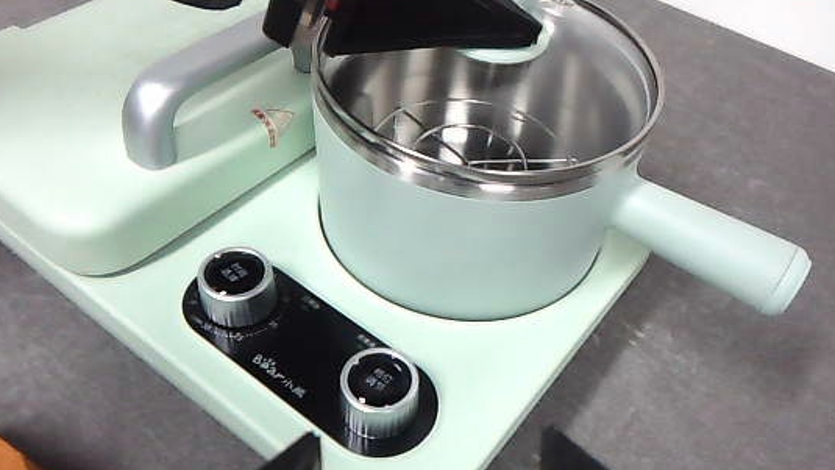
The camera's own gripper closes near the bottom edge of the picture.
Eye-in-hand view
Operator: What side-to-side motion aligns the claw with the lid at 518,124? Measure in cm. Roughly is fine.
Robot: Right: 5 centimeters.
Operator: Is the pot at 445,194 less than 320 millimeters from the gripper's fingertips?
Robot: Yes.
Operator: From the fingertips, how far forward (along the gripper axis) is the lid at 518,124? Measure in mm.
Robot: 271 millimeters.
